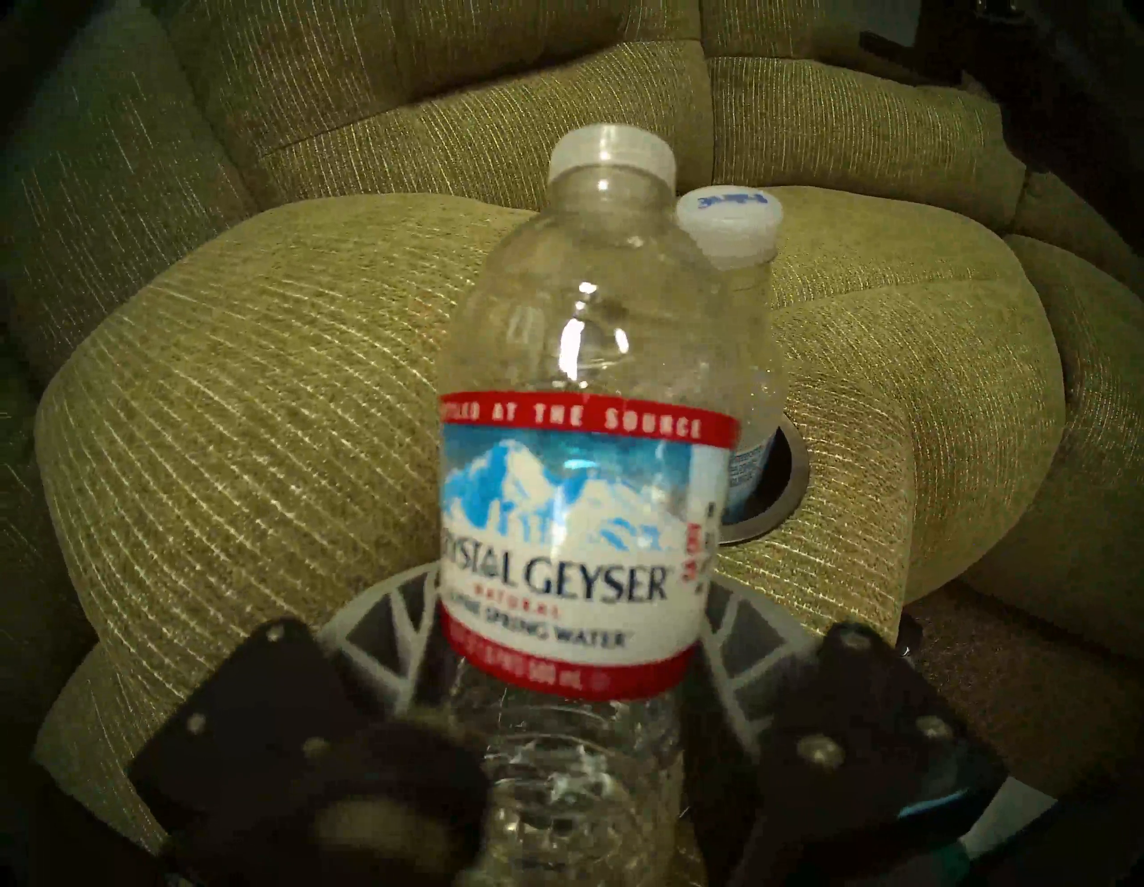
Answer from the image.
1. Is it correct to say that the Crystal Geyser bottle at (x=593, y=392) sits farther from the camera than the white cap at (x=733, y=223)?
no
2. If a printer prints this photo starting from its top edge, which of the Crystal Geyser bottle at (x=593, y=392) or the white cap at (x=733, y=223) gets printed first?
the white cap
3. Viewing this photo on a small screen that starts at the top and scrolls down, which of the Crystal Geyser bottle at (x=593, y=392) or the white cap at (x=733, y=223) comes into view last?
the Crystal Geyser bottle
